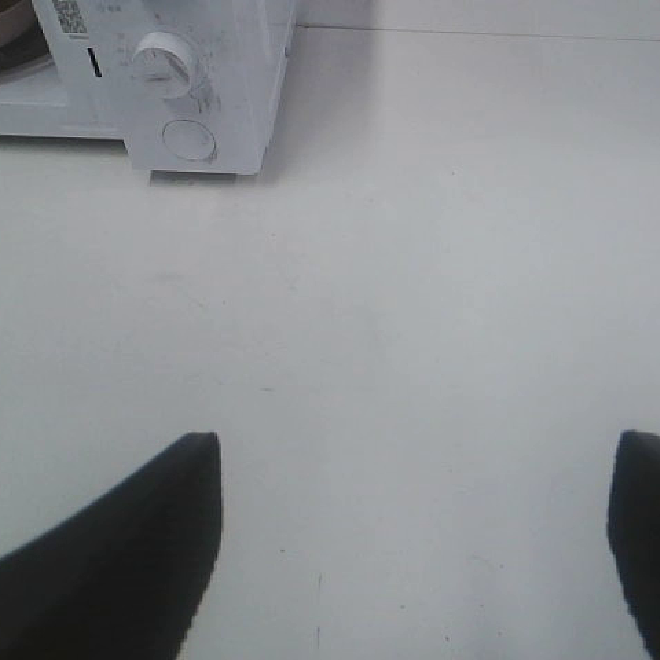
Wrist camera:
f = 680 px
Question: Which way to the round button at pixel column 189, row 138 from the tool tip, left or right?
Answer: Left, no doubt.

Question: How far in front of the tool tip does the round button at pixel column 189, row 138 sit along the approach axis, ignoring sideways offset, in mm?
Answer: The round button at pixel column 189, row 138: 397 mm.

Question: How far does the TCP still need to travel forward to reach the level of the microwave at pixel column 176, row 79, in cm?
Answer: 35.6 cm or so.

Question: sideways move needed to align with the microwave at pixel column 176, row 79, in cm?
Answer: 14.4 cm to the left, roughly.

